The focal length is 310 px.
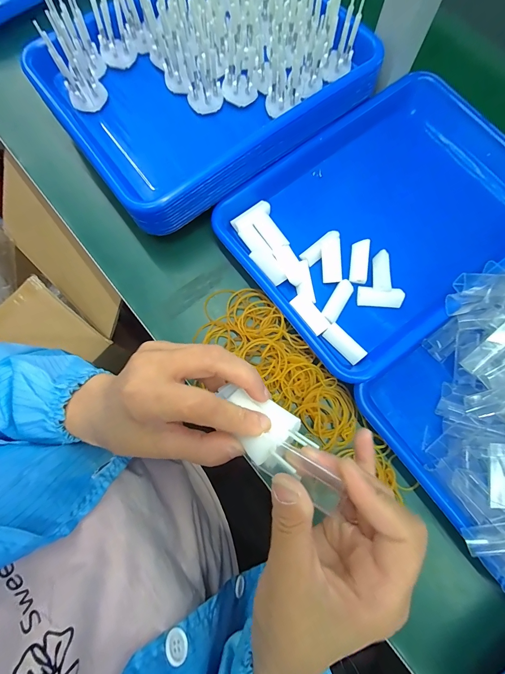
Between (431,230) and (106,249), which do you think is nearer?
(106,249)

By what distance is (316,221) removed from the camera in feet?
1.336

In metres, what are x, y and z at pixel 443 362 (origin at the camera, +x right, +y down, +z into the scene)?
(0.199, 0.026, 0.321)

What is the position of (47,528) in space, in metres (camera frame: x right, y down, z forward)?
(-0.135, 0.126, 0.203)

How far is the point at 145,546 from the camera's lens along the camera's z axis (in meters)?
0.257

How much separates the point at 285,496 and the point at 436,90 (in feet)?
1.552

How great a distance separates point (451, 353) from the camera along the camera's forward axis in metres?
0.315

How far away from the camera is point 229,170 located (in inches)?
12.42

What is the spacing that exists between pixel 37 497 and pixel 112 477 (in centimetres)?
6.6

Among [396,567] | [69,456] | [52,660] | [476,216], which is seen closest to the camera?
[396,567]

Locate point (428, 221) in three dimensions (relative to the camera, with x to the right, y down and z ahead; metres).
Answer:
(0.238, -0.155, 0.415)

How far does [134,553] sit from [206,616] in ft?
0.283

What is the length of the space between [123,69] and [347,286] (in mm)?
358

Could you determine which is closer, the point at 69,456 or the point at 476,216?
the point at 69,456

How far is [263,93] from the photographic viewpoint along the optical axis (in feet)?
1.144

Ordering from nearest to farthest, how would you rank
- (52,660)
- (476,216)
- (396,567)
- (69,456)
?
(396,567) → (52,660) → (69,456) → (476,216)

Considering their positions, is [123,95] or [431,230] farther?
[431,230]

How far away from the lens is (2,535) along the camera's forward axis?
176 mm

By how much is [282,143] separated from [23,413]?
351mm

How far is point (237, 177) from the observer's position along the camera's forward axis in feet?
1.093

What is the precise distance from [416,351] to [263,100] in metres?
0.327

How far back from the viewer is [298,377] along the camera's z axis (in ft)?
1.011

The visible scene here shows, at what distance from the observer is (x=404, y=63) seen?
1.186ft
